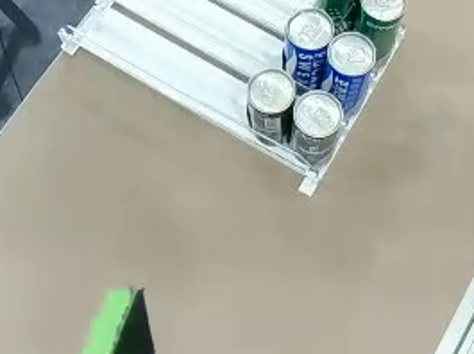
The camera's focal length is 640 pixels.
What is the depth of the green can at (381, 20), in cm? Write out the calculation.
Physical size ≈ 4.9 cm
Opposite edges: (357, 17), (402, 23)
Size in the image = √((402 - 357)² + (23 - 17)²) = 45 px
Distance = focal length · physical size / size in the image = 640 · 4.9 / 45 = 69.7 cm
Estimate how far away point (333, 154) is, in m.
0.77
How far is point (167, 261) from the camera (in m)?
0.71
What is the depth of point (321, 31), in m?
0.68
